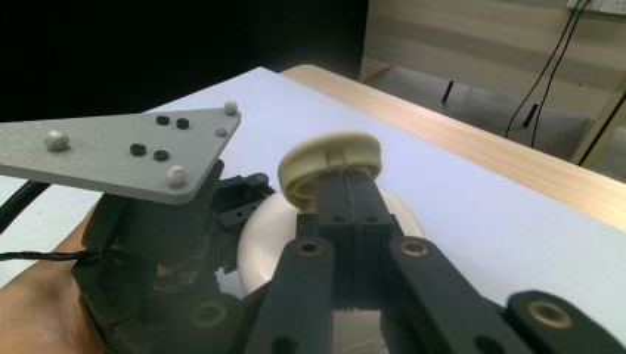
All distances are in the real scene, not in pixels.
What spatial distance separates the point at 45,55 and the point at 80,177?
2.521 ft

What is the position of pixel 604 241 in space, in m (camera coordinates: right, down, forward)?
(0.234, 0.052, 0.255)

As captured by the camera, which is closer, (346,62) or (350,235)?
(350,235)

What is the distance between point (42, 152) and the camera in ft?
0.279

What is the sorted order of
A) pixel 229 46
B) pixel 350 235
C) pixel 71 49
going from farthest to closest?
1. pixel 229 46
2. pixel 71 49
3. pixel 350 235

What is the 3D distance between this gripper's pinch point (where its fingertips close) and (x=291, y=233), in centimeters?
2.3

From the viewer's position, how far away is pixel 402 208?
0.125m

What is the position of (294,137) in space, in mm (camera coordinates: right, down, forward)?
(-21, -46, 383)

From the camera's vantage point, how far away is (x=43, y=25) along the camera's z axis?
61.7 cm

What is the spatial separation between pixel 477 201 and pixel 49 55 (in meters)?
0.809

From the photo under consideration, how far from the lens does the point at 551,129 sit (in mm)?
1511

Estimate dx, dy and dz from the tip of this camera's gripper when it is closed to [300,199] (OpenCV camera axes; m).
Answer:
(-0.013, 0.002, 0.000)

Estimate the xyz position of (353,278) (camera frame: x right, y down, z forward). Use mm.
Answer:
(10, 25, 78)

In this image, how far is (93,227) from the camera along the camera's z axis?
10.4 cm

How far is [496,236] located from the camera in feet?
0.863

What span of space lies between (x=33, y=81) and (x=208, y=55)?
0.401m

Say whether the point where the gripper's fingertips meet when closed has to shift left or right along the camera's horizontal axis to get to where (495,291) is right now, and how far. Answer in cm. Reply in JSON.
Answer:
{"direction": "right", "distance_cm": 12.2}

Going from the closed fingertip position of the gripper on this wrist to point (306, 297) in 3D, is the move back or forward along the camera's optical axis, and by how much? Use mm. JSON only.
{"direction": "back", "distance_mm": 58}

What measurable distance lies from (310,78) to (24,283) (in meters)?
0.490

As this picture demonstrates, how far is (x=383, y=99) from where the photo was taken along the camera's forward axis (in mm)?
488

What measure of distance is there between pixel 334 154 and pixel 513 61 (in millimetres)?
1405

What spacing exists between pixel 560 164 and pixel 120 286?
0.431 meters

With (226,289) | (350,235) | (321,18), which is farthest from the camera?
(321,18)

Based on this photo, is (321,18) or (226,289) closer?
(226,289)

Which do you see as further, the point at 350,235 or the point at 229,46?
the point at 229,46

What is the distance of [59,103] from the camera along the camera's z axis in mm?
684

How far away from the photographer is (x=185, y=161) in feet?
0.324
